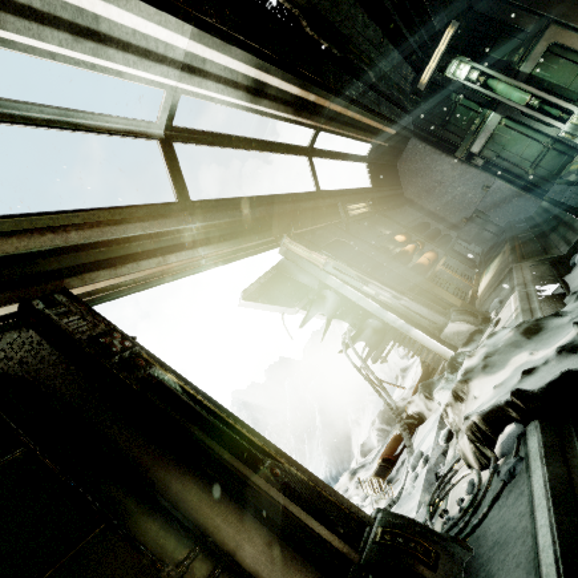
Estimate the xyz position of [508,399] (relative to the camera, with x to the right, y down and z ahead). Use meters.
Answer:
(1.20, 0.61, 2.35)

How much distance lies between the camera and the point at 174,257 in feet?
12.6

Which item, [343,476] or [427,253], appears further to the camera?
[427,253]

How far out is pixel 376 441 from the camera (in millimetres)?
9445

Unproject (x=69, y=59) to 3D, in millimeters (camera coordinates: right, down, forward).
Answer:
(-1486, -1543, 2941)

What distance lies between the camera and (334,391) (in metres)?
20.1

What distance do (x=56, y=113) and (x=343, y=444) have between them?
17.3 metres

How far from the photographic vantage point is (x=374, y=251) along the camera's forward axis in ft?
22.8

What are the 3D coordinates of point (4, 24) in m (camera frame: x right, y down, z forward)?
(-1.64, -1.51, 2.51)

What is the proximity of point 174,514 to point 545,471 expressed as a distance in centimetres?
167

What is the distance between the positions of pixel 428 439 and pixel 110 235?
134 inches

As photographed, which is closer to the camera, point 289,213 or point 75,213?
point 75,213

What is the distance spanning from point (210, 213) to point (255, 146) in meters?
1.62

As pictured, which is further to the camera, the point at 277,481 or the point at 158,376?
the point at 158,376

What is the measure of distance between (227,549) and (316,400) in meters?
18.5

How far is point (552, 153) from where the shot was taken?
11873 millimetres

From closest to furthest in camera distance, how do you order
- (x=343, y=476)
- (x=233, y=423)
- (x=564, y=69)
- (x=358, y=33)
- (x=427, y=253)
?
(x=233, y=423)
(x=343, y=476)
(x=358, y=33)
(x=427, y=253)
(x=564, y=69)

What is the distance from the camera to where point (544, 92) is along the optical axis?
1138 centimetres

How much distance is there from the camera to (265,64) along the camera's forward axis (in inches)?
193

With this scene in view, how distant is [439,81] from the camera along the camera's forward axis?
41.3 feet

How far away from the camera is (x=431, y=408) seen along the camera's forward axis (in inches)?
185

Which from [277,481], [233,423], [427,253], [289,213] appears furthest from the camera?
[427,253]

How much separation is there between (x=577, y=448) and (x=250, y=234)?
3.86 m
